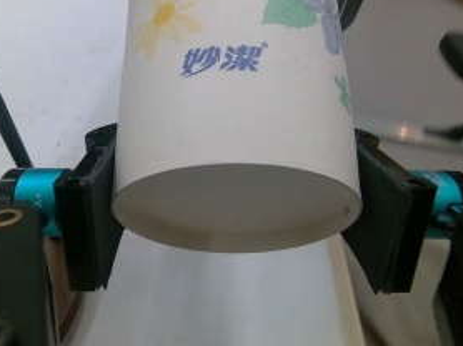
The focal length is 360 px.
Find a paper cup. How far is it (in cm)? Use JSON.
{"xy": [237, 182], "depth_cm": 7.2}
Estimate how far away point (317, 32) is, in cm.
7.9
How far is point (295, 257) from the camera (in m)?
0.23
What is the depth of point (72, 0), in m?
0.47
